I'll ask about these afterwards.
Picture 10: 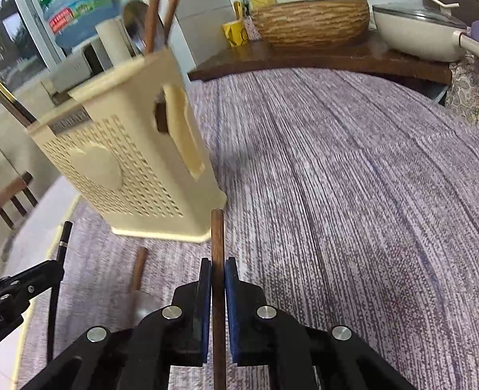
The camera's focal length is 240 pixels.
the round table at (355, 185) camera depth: 21.4 centimetres.
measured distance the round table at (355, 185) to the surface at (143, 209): 19.5 centimetres.
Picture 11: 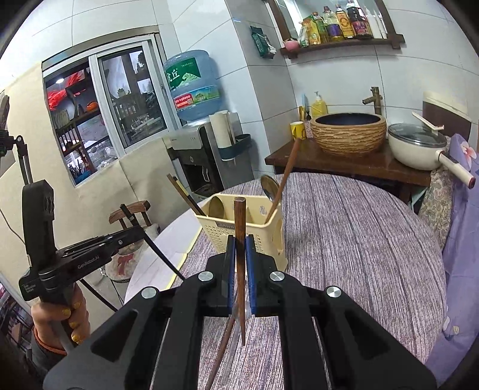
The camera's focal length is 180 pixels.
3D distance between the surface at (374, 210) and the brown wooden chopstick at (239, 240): 44.5 centimetres.
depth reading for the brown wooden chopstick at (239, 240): 11.5 centimetres.
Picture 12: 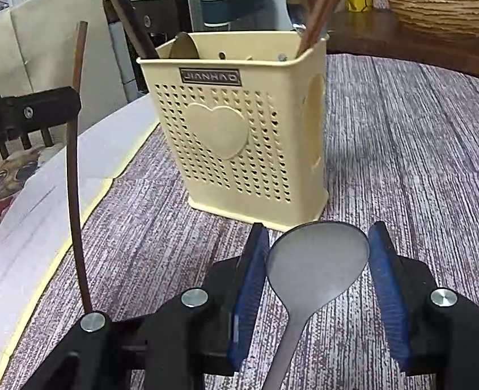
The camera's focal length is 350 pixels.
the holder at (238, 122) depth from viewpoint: 24.4 centimetres.
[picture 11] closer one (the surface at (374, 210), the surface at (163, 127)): The surface at (374, 210).
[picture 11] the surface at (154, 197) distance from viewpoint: 103.3 centimetres.
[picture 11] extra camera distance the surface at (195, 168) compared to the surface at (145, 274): 66.7 centimetres.
